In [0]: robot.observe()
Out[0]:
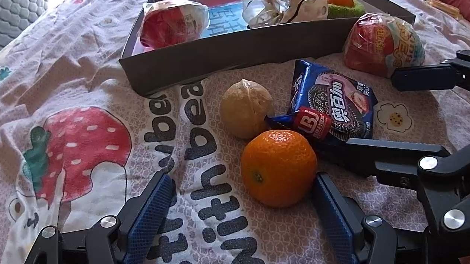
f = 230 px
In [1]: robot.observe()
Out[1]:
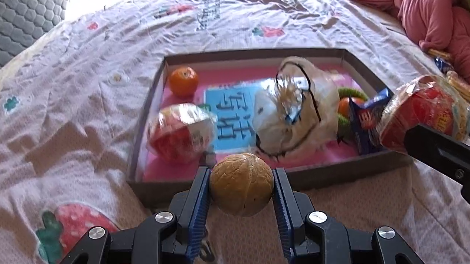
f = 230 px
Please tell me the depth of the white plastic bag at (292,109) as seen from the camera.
8.8 in

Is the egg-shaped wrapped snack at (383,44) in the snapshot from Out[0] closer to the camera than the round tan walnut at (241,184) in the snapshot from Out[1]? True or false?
false

